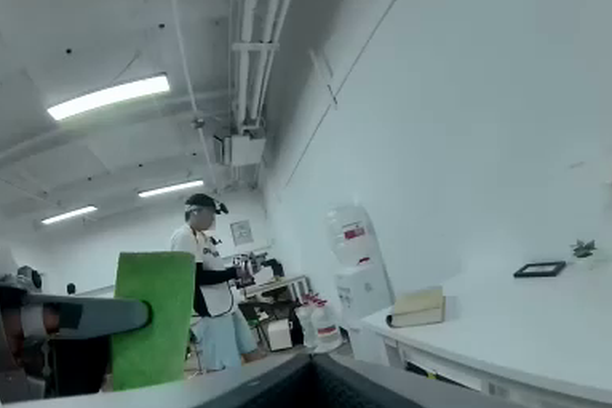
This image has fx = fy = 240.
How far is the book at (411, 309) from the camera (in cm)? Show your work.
True span: about 16.3 cm
Edges: (391, 314), (445, 303)
Span in the image = sqrt((445 - 391)^2 + (314 - 303)^2) = 55 px
Distance from the camera = focal length * true span / span in the image = 240 * 16.3 / 55 = 71.1 cm
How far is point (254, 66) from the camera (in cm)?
229.4
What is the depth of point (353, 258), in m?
1.776
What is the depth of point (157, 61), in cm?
229.9
